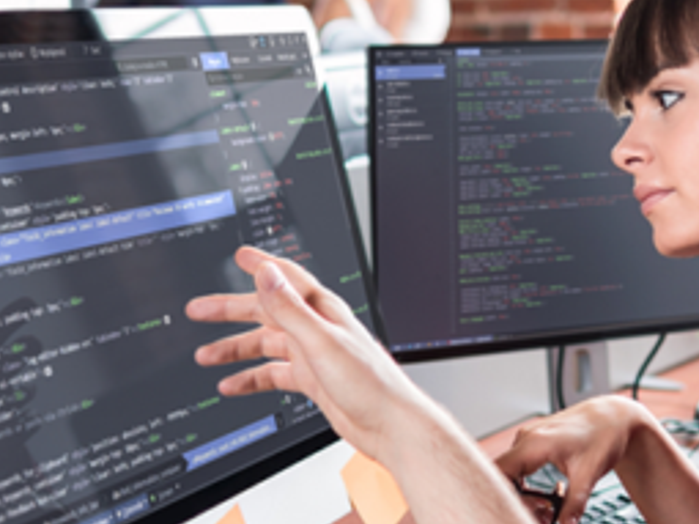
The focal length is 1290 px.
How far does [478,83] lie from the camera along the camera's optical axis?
134cm

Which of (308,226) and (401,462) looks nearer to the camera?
(401,462)

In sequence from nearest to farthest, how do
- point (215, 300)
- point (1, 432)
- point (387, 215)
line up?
point (1, 432), point (215, 300), point (387, 215)

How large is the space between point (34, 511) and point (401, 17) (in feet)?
10.7

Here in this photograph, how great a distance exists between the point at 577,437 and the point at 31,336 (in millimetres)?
509

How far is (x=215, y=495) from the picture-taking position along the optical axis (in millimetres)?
892

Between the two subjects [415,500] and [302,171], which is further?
[302,171]

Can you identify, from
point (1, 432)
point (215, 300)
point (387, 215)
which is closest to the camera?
point (1, 432)

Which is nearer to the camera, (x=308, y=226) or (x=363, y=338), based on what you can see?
(x=363, y=338)

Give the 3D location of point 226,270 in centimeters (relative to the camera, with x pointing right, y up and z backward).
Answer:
(-9, -1, -93)

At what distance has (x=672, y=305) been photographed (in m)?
1.46

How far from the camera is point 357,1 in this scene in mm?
4050

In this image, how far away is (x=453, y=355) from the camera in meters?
1.35

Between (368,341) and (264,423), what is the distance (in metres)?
0.17

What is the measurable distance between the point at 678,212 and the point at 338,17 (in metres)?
3.15

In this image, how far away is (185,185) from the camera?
904mm

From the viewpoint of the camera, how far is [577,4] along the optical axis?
4195 millimetres

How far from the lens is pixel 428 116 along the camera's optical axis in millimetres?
1324

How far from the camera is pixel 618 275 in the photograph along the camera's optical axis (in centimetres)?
143

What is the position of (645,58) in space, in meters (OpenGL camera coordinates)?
(0.25, 0.17, -1.08)

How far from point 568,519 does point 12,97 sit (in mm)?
559

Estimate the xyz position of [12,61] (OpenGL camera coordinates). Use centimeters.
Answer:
(-21, 12, -81)

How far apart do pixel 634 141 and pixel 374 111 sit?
0.31 m
